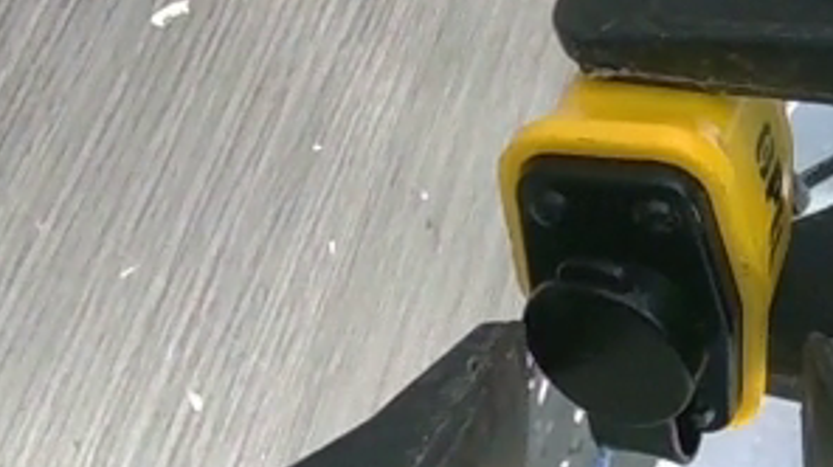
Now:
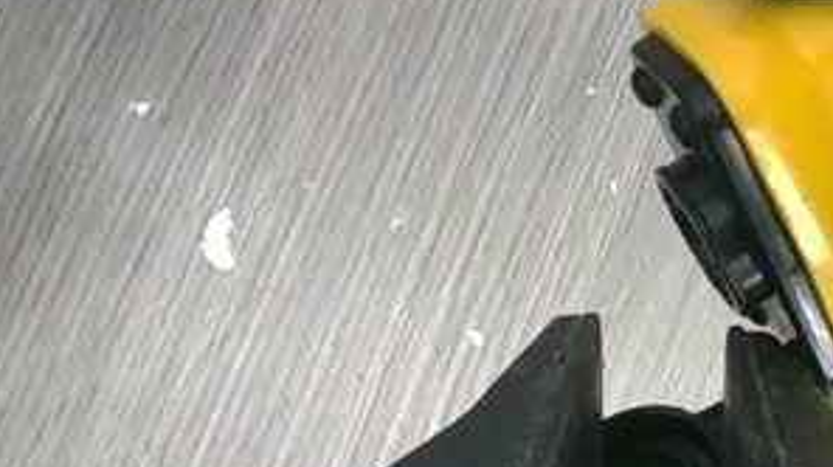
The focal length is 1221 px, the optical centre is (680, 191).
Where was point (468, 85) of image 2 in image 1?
[205, 131]
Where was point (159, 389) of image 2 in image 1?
out of view
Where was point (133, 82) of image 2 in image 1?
out of view
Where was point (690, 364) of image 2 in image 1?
hidden
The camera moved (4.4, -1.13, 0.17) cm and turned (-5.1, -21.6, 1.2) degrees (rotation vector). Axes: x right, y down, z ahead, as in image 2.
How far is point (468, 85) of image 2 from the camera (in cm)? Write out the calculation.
In image 1: (205, 131)
Lens distortion: small
Corrected for the turn = (205, 131) rotated by (5.1, 21.6, -1.2) degrees = (684, 33)
Shift in x = 684 - 468 = 216 px
Pixels from centre = 684 - 680 = 4 px
Depth = (focal length * move right - pixels from centre * move ahead) / shift = (1221 * 4.4 - 4 * 0.17) / 216 = (5372.4 - 0.68) / 216 = 5371.72 / 216 = 24.9 cm
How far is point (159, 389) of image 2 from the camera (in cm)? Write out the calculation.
In image 1: out of view, so can't triangulate
Depth by eye ≈ 21.0 cm
